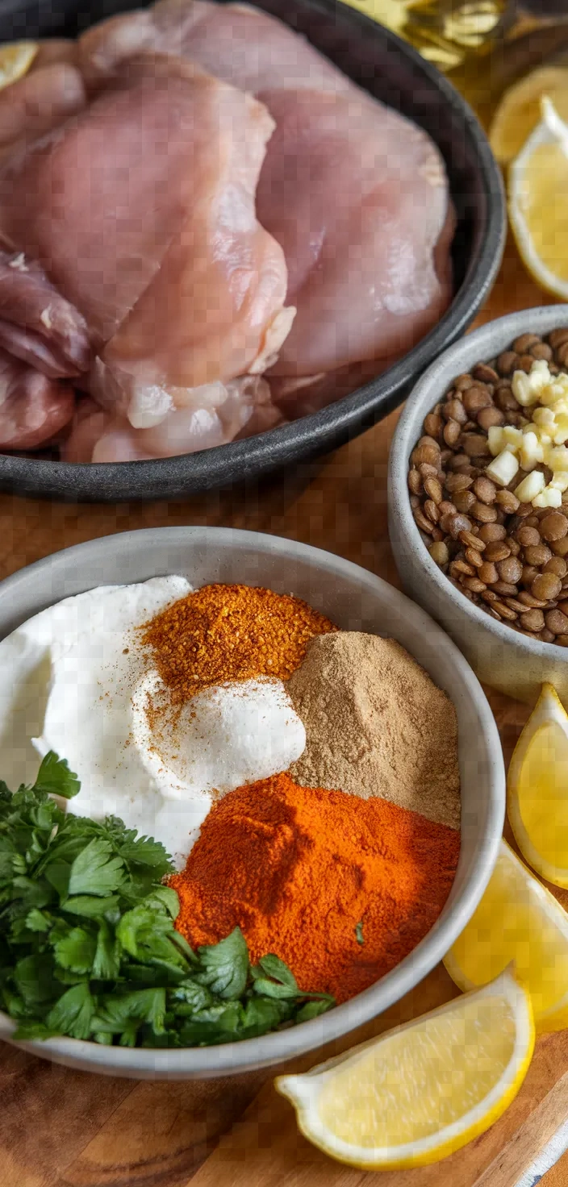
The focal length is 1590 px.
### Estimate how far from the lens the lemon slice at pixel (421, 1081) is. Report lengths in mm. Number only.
420

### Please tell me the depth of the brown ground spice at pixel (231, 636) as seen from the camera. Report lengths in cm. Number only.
47.2

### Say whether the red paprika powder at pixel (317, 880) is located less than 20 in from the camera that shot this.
Yes

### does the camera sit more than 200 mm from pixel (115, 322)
Yes

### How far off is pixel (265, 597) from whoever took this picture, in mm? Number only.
488

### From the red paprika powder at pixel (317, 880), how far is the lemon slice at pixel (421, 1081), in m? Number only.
0.059

